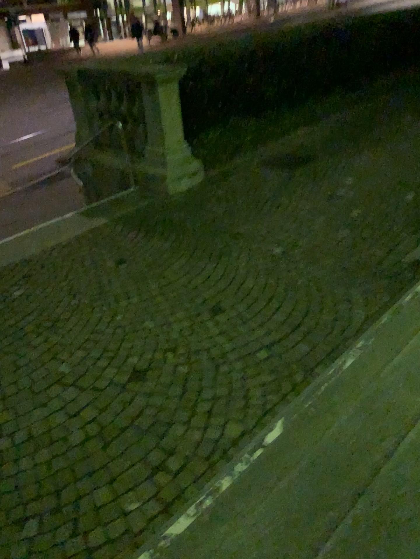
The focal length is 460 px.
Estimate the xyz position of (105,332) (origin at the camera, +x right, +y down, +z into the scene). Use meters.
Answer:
(-0.79, 0.44, 3.50)

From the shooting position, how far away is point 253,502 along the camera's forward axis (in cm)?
203

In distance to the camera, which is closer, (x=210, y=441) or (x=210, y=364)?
(x=210, y=441)

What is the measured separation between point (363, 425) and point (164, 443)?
3.48 ft

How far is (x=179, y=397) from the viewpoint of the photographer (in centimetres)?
283

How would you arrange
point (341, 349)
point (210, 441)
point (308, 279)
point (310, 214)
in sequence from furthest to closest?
point (310, 214) > point (308, 279) > point (341, 349) > point (210, 441)

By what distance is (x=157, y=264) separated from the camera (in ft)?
14.3

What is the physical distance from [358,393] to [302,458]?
52cm

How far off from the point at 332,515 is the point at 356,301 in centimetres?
197

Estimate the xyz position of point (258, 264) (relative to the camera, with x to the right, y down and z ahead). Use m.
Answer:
(0.44, -0.08, 4.12)

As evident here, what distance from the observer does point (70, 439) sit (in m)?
2.64

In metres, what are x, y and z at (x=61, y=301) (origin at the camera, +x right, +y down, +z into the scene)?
(-1.27, 0.24, 3.98)

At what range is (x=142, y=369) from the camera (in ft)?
10.1

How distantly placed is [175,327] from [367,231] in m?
2.04

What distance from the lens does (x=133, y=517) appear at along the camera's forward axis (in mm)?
2135

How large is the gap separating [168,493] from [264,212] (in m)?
3.15

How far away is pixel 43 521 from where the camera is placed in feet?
7.23

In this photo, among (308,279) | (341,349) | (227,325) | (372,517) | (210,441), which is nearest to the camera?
(372,517)

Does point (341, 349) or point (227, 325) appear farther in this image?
point (227, 325)

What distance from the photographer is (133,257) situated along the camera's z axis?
455 cm

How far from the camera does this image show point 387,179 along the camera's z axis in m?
4.97

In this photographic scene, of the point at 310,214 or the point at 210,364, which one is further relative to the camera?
the point at 310,214

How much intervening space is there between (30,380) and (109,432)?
0.82 metres
